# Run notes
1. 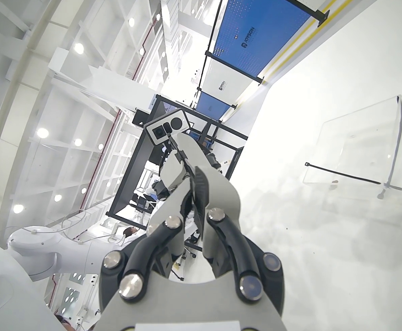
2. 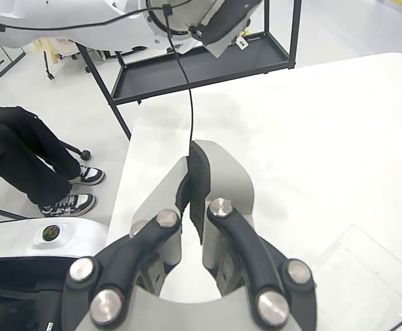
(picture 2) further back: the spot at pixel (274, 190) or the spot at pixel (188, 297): spot at pixel (274, 190)
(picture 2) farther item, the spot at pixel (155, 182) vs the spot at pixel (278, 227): spot at pixel (155, 182)
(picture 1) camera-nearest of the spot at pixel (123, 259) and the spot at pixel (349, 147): spot at pixel (123, 259)
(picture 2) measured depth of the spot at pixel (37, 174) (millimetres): 760
